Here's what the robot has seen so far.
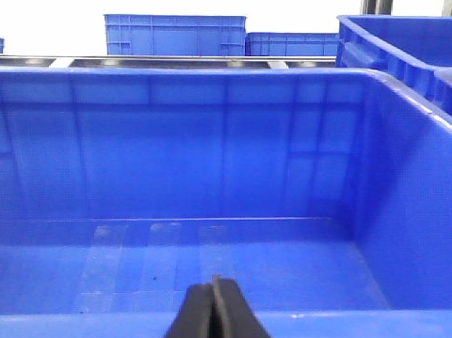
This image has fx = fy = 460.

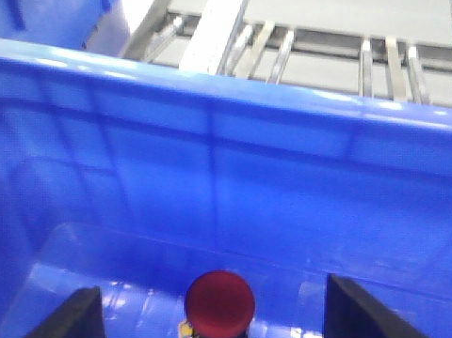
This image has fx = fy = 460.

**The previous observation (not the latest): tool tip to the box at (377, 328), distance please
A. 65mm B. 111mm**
A

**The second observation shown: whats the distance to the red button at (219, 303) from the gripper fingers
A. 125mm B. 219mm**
A

